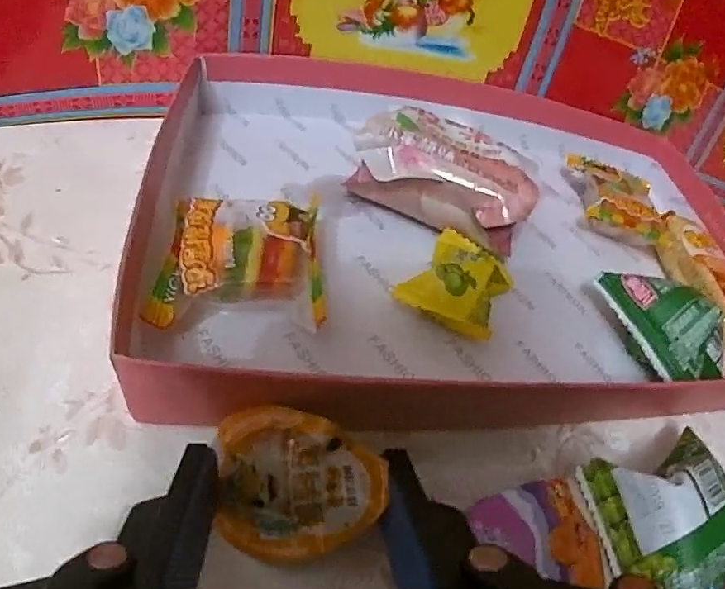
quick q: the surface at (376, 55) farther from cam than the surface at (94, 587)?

yes

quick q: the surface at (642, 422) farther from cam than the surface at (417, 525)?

yes

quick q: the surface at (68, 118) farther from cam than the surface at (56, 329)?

yes

